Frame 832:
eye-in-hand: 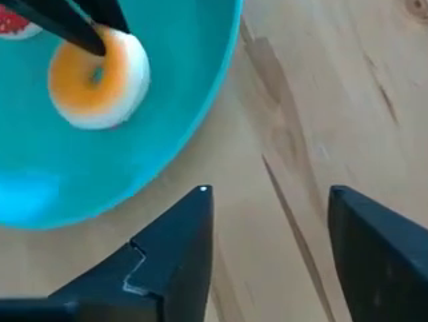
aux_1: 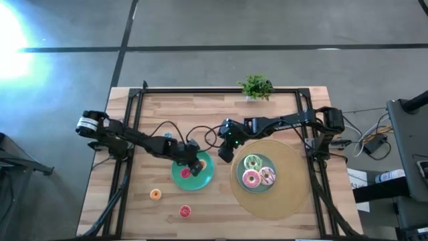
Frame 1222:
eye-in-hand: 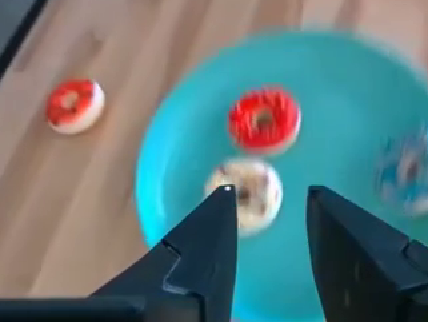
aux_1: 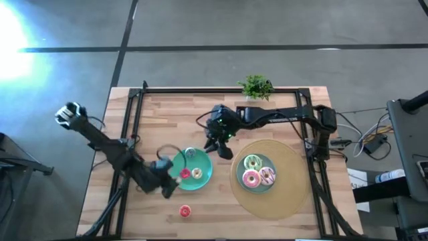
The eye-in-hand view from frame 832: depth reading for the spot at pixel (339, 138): 6.9 inches
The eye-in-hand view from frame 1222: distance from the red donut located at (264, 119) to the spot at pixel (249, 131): 0.5 inches
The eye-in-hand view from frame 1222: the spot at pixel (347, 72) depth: 11.4 inches
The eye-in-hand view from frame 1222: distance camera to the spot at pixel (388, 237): 3.0 inches
